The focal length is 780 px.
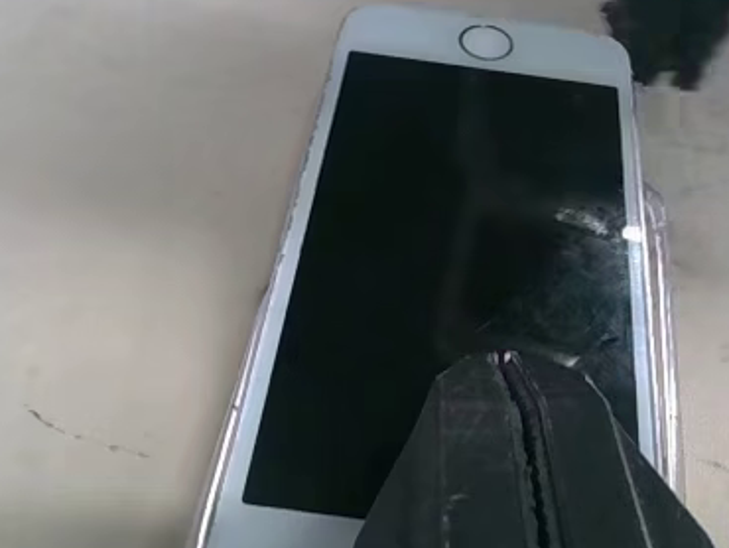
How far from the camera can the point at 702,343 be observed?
11.8 centimetres

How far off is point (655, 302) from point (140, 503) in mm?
81

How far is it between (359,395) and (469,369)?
1.8 cm

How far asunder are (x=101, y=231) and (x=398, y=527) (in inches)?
3.37

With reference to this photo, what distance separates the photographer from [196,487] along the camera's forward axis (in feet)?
0.33

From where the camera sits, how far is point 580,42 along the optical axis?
0.478 feet

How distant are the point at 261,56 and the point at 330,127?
43 mm

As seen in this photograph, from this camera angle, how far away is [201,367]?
0.11 metres

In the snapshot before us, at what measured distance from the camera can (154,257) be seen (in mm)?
127

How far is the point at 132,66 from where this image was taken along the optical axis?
0.16 metres

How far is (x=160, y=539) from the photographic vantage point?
95mm

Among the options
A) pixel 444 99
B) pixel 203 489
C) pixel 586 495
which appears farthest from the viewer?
pixel 444 99

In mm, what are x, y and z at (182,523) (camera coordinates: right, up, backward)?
(-23, -31, -96)

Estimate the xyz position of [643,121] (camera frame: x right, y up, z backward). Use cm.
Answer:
(5.6, 3.1, -15.7)

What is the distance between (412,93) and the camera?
0.14 metres

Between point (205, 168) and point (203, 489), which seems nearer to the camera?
point (203, 489)

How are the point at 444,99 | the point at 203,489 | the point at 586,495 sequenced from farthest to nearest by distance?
1. the point at 444,99
2. the point at 203,489
3. the point at 586,495

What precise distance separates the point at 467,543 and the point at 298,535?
0.04 meters

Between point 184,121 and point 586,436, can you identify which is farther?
point 184,121

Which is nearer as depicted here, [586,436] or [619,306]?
[586,436]

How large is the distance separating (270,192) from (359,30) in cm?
3.5

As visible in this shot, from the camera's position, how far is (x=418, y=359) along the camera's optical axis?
104mm

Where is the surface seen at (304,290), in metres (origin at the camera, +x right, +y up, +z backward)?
(-0.008, -0.003, -0.111)
